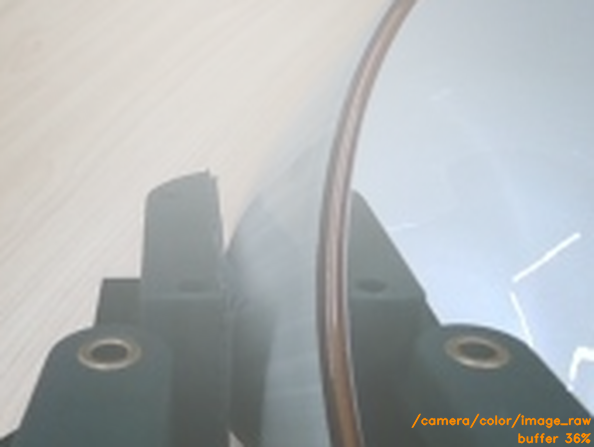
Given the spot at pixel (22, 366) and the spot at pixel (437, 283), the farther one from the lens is the spot at pixel (22, 366).
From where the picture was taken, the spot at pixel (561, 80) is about 17 cm away.
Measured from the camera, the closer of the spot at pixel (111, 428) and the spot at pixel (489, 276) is the spot at pixel (111, 428).
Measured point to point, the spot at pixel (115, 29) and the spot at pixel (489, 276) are 31 cm apart.
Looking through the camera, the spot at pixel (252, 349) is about 9 cm away.
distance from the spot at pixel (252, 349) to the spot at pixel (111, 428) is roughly 3 cm
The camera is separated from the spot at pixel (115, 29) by 42 cm.
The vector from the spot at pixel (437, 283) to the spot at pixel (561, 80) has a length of 5 cm.
